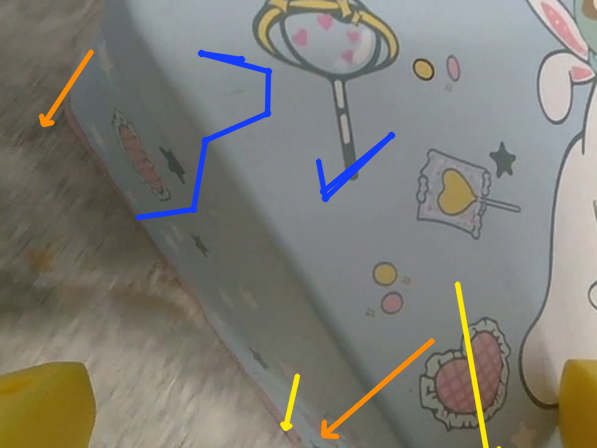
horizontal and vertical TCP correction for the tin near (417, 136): Right by 0.6 in, then up by 1.7 in
